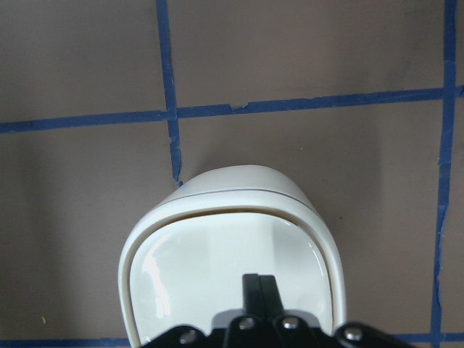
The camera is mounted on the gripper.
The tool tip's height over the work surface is 6.3 inches.
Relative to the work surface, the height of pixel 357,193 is 0.0 inches.
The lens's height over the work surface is 12.0 inches.
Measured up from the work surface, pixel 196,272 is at 5.2 inches.
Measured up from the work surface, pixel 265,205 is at 5.3 inches.
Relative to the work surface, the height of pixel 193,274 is 5.2 inches.
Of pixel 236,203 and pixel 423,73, pixel 423,73 is lower.
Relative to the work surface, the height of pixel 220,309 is 5.1 inches.
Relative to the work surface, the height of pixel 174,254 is 5.2 inches.
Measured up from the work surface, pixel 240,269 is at 5.2 inches.
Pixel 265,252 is 5.2 inches above the work surface.
